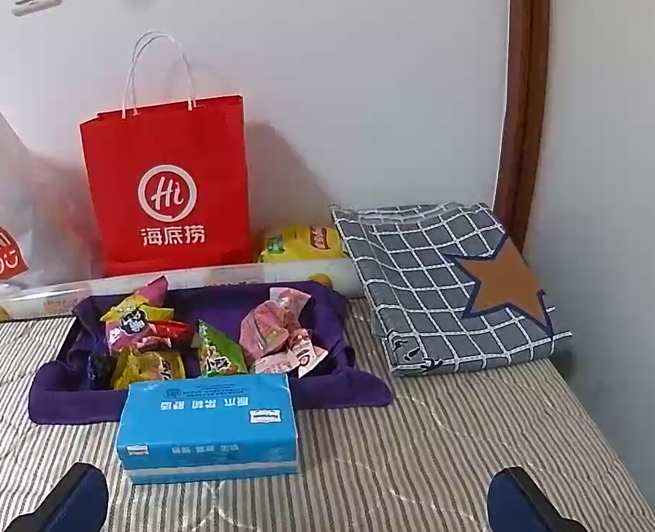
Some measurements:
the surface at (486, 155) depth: 0.776 metres.
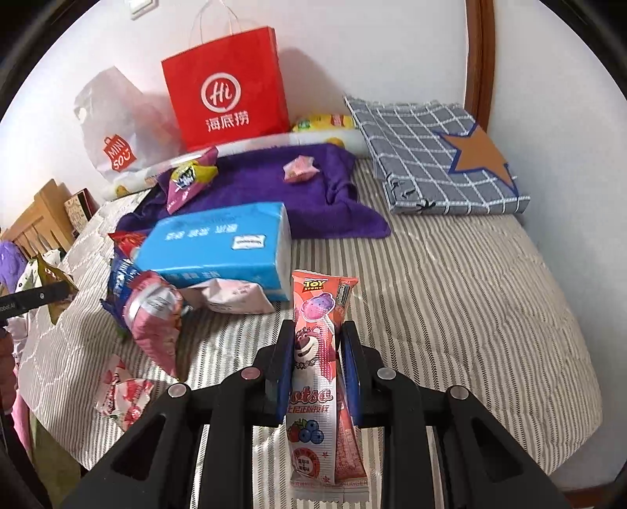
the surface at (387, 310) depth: 0.208 metres.
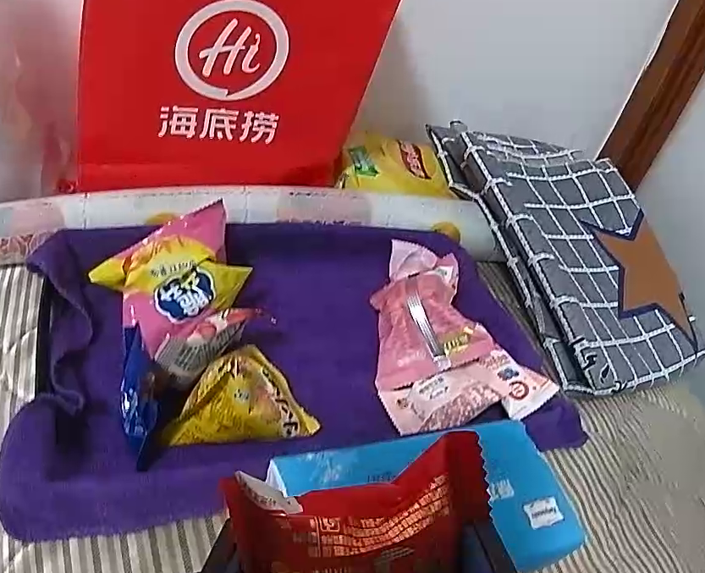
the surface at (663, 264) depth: 0.552 metres.
